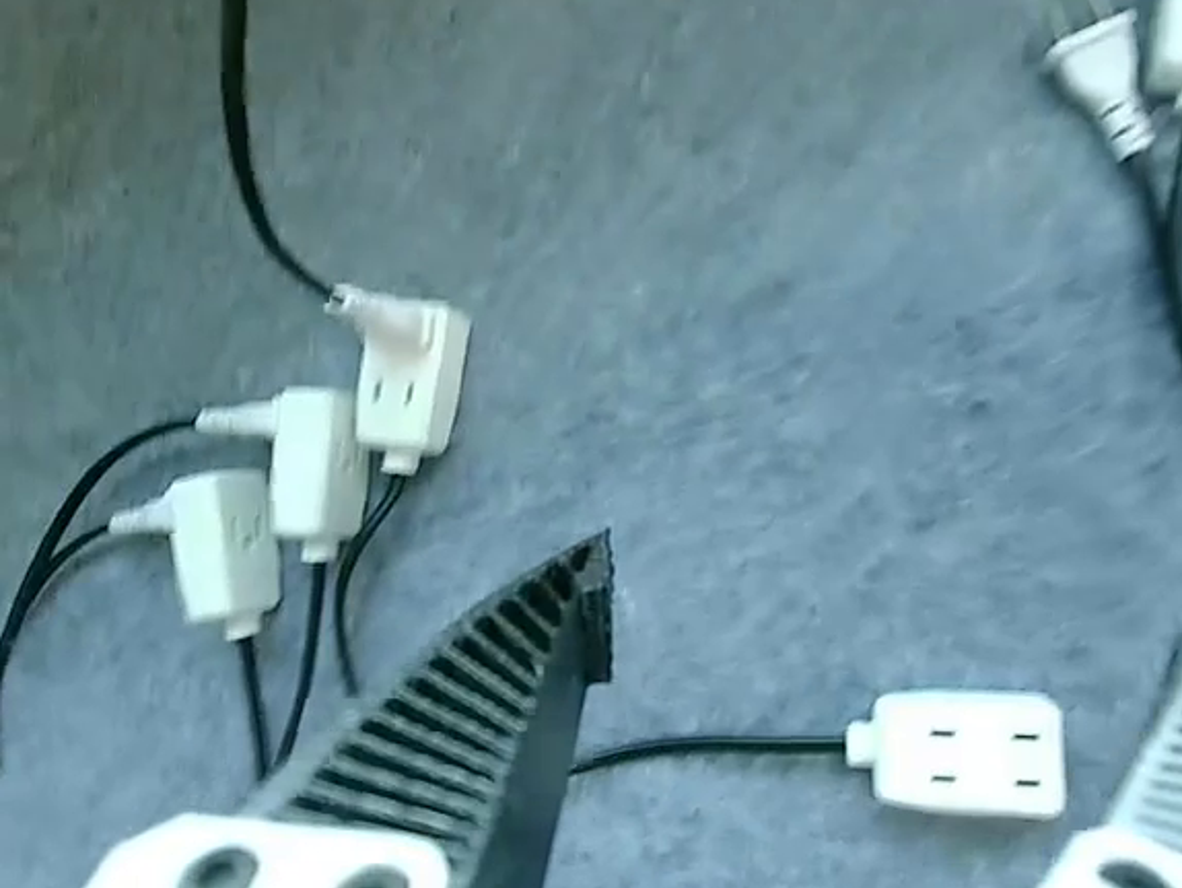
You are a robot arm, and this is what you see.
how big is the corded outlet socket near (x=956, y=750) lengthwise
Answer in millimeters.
Around 57 millimeters.
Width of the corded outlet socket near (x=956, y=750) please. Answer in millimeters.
Around 32 millimeters.
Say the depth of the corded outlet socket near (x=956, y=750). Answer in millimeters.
Around 251 millimeters.
